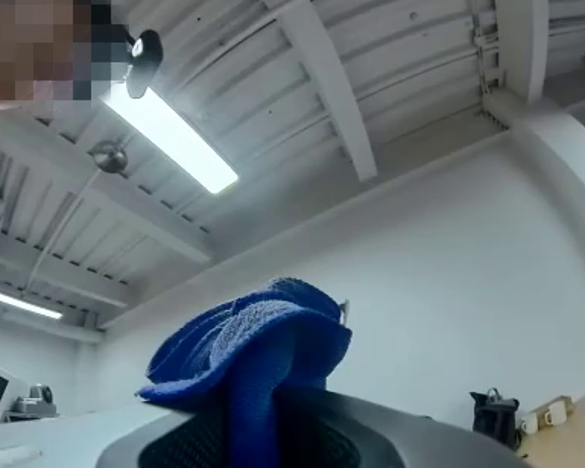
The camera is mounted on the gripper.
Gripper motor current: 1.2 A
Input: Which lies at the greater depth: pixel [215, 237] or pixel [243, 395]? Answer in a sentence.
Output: That's pixel [215, 237].
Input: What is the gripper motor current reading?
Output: The gripper motor current is 1.2 A.
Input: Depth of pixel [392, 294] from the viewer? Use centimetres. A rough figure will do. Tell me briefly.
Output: Around 132 centimetres.
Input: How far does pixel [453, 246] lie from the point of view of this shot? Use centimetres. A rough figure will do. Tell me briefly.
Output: Close to 130 centimetres.
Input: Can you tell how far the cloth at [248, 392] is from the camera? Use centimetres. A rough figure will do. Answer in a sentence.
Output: I'd say 8 centimetres.
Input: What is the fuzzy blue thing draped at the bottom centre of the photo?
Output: It is a blue cloth that looks like a towel.
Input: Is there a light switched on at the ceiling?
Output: Yes, a bright rectangular light is on at the ceiling.
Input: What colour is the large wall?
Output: The large wall is white.
